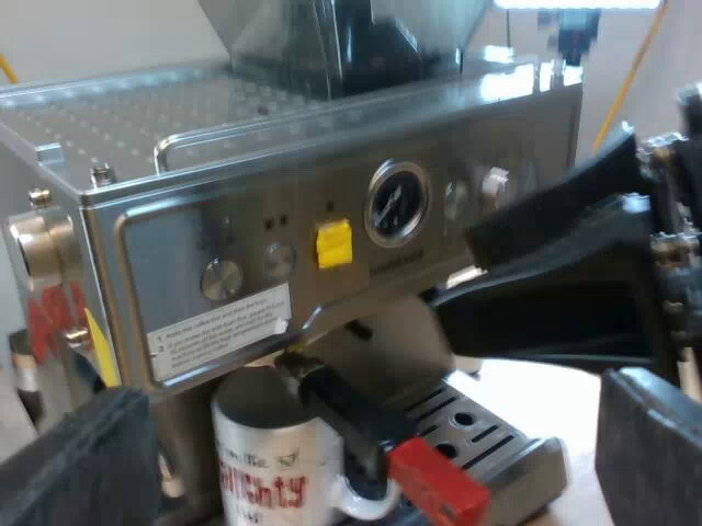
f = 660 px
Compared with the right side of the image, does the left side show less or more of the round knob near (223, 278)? More
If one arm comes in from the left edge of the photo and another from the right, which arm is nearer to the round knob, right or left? Left
